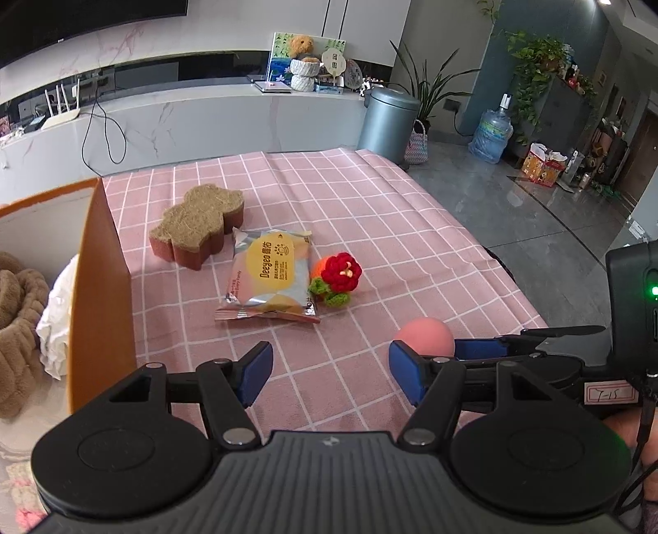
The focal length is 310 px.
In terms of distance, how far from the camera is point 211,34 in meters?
1.047

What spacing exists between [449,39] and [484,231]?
4.568 feet

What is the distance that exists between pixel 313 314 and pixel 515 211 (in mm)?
1757

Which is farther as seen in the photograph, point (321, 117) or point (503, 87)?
point (503, 87)

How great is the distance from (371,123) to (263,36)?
2.375ft

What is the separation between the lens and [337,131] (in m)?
1.472

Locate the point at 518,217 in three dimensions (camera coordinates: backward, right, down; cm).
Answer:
(-150.6, 108.3, -33.2)

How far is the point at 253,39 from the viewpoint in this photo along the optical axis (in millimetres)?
1153

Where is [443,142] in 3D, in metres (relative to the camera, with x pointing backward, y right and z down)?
(-2.126, 0.880, -1.038)

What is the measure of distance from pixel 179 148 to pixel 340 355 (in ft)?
4.380

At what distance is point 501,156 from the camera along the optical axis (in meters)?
2.287

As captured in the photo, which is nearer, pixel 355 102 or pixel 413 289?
pixel 413 289

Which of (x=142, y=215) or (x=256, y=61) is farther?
(x=256, y=61)

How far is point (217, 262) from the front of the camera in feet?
1.022

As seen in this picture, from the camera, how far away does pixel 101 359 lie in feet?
0.451

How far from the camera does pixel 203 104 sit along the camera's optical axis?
110.3 cm

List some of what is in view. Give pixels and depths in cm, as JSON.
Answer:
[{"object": "sponge", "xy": [426, 335], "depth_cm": 23.5}, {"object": "orange box", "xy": [101, 284], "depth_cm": 17.0}]

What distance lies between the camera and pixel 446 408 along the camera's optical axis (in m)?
0.071
